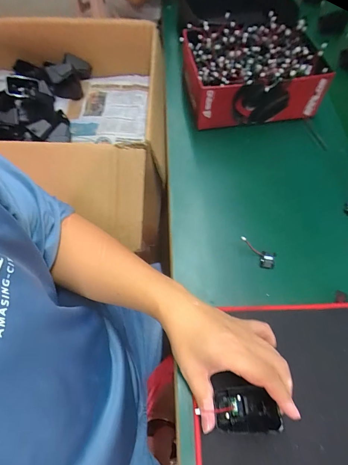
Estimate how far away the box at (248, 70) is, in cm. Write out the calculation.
Edge pixels: (182, 70), (333, 71)
Actual span ≈ 29.5 cm
Apparent span = √((333 − 182)² + (71 − 70)²) = 151 px
Focal length ≈ 280 px
Distance from the camera = focal length × actual span ÷ apparent span = 280 × 29.5 ÷ 151 = 54.7 cm
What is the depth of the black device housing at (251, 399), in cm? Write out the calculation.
Edge pixels: (214, 406), (277, 406)
Actual span ≈ 7.2 cm
Apparent span = 277 − 214 = 63 px
Distance from the camera = focal length × actual span ÷ apparent span = 280 × 7.2 ÷ 63 = 32.0 cm
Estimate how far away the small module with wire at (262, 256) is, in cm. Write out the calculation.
Edge pixels: (240, 238), (275, 258)
Actual span ≈ 6.0 cm
Apparent span = √((275 − 240)² + (258 − 238)²) = 40 px
Distance from the camera = focal length × actual span ÷ apparent span = 280 × 6.0 ÷ 40 = 42.0 cm
